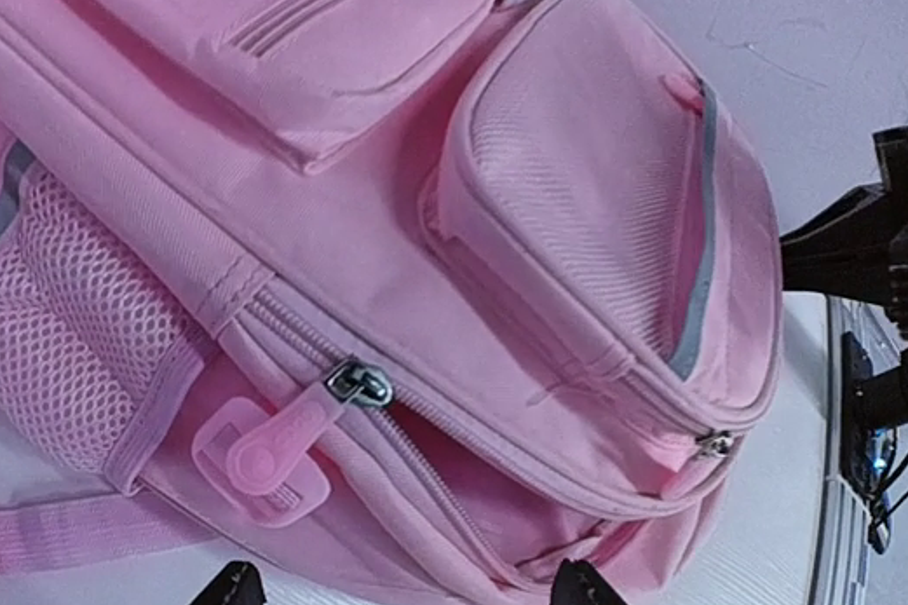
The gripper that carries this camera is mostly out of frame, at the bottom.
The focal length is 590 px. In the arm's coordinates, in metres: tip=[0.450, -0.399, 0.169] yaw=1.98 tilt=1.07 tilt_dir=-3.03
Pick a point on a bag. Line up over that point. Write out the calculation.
Bag: at (354, 243)
Where the gripper would land: (236, 592)
Error right in the image ≈ -0.007 m, after correcting for the viewing angle (in raw pixels, the point is right of the landing spot)
Error up in the image ≈ 0.082 m
Image right, in the arm's axes = (cos(yaw), sin(yaw)) = (cos(1.98), sin(1.98)) = (-0.398, 0.917)
Image up, in the arm's axes = (-sin(yaw), cos(yaw)) = (-0.917, -0.398)
Move = error right × image right + error up × image up = -0.007 × (-0.398, 0.917) + 0.082 × (-0.917, -0.398) = (-0.072, -0.039) m
New position = tip + move = (0.450, -0.399) + (-0.072, -0.039) = (0.378, -0.438) m
Length of the move = √((-0.072)² + (-0.039)²) = 0.082 m
Lined up already (within 0.02 m)? 0.082 ≥ 0.02, so no
